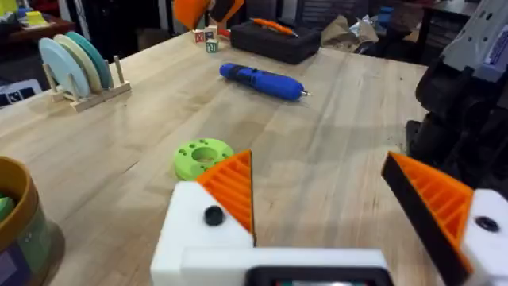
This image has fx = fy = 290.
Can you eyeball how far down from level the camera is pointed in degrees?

35 deg

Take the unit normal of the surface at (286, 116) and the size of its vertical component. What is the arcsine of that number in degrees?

90 deg

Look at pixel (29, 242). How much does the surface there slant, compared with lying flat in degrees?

84 deg

